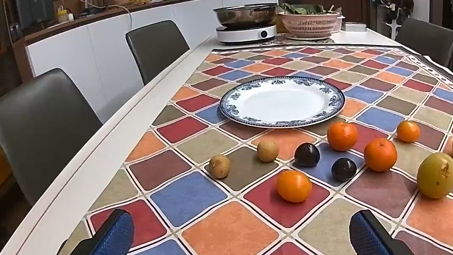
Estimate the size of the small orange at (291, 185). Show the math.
Physical span ≈ 3.5 cm
Opposite edges: (277, 181), (310, 192)
Apparent span = sqrt((310 - 277)^2 + (192 - 181)^2) = 35 px
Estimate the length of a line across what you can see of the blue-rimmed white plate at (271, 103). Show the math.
Physical span ≈ 21.4 cm
Opposite edges: (219, 105), (345, 100)
Apparent span = sqrt((345 - 219)^2 + (105 - 100)^2) = 126 px
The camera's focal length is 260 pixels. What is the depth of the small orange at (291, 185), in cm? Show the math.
Distance = focal length * physical span / apparent span = 260 * 3.5 / 35 = 26.0 cm
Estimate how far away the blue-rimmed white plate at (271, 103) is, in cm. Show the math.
Distance = focal length * physical span / apparent span = 260 * 21.4 / 126 = 44.2 cm
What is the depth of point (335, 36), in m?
1.00
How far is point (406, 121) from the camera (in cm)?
30.9
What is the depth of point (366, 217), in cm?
9.4
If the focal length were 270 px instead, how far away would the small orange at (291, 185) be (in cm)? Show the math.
Distance = focal length * physical span / apparent span = 270 * 3.5 / 35 = 27.0 cm
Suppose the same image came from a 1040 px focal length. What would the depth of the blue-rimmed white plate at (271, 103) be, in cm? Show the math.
Distance = focal length * physical span / apparent span = 1040 * 21.4 / 126 = 176.6 cm
